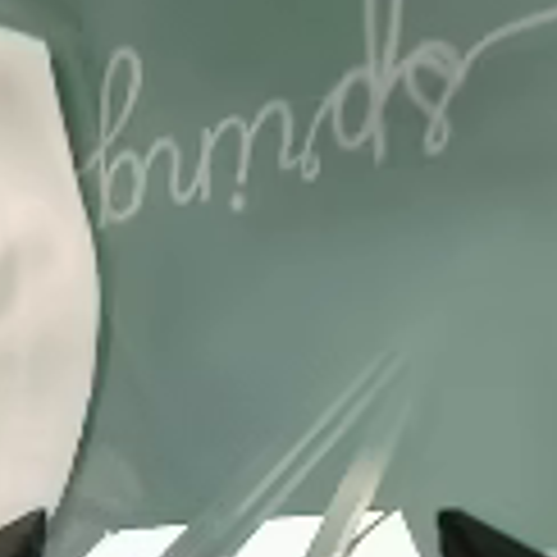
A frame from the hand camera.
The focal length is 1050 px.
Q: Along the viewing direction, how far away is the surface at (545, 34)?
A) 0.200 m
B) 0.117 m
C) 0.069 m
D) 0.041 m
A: A
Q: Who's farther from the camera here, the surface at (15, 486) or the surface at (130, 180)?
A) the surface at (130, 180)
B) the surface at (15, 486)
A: B
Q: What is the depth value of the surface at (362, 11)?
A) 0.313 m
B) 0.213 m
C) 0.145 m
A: B
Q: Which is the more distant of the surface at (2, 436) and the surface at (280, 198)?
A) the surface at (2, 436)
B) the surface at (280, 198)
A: A
